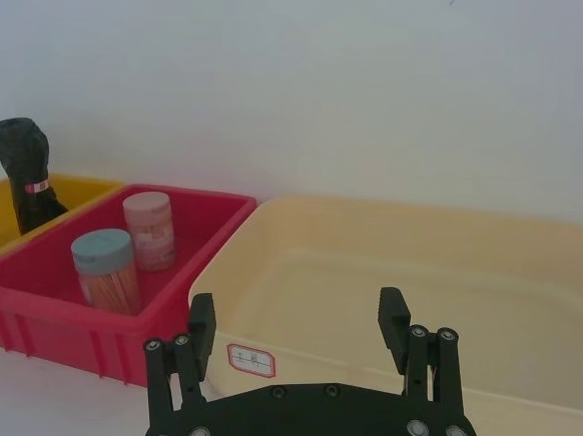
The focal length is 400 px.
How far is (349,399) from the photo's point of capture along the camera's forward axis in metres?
0.110

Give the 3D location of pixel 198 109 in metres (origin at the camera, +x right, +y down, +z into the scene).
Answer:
(-0.108, -0.126, 0.453)

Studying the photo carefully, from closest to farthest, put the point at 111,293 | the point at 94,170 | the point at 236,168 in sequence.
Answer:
the point at 111,293
the point at 236,168
the point at 94,170

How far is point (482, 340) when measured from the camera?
1.118 ft

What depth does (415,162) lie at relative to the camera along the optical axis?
419 mm

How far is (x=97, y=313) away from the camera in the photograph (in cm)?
27.3

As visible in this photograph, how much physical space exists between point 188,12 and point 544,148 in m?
0.383

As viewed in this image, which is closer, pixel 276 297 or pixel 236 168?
pixel 276 297

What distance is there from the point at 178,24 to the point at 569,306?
479 millimetres

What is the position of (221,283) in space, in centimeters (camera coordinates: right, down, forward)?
(-6.0, 5.7, 33.8)

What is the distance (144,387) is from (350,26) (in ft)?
1.207

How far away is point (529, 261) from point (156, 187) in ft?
1.413

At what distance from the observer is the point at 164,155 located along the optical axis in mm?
487

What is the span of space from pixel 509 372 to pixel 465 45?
286 mm

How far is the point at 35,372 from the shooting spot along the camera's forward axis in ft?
1.021

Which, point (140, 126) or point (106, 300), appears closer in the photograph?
point (106, 300)

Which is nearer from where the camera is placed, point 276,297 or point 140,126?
point 276,297

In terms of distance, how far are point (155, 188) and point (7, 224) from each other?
0.211 m

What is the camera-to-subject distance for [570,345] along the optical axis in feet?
1.097

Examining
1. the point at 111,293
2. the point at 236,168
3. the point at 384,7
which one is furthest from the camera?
the point at 236,168

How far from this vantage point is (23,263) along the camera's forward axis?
35.2cm

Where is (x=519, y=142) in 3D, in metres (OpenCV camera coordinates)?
(0.221, -0.073, 0.384)

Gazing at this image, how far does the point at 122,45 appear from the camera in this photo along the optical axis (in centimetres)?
44.1
